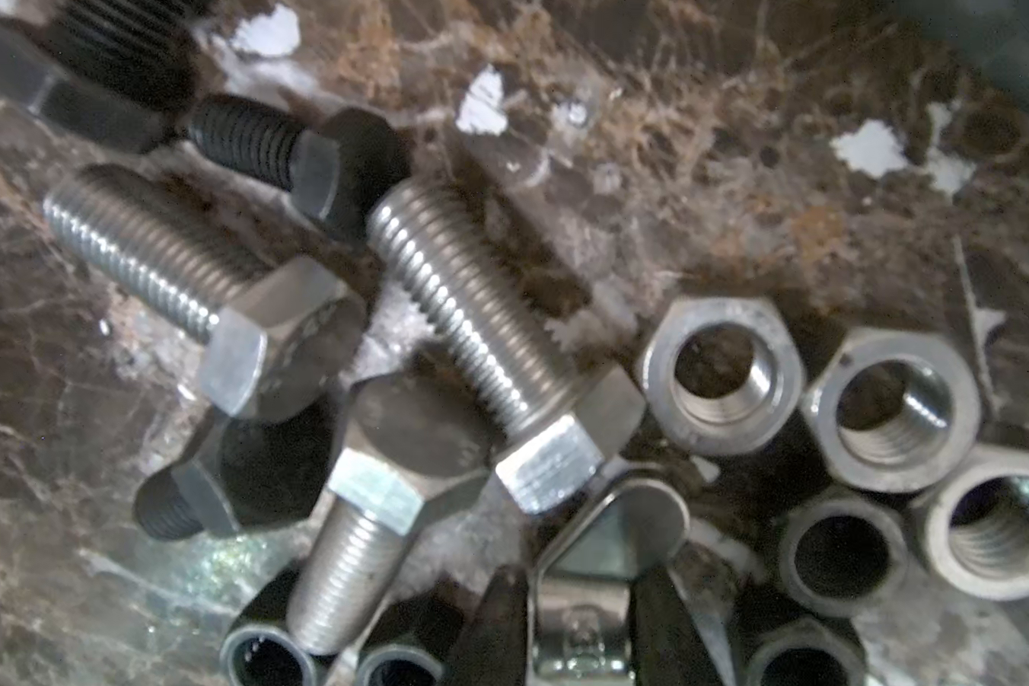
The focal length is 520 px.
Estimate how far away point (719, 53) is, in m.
0.08
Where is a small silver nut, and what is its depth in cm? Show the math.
Pixel: (715, 426)
Opposite edges: (636, 376), (803, 376)
Span in the image = 803 - 636 = 167 px
Actual span ≈ 2.5 cm
Depth = focal length * actual span / span in the image = 520 * 2.5 / 167 = 7.8 cm
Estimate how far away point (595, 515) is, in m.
0.09
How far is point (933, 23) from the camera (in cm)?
7.6
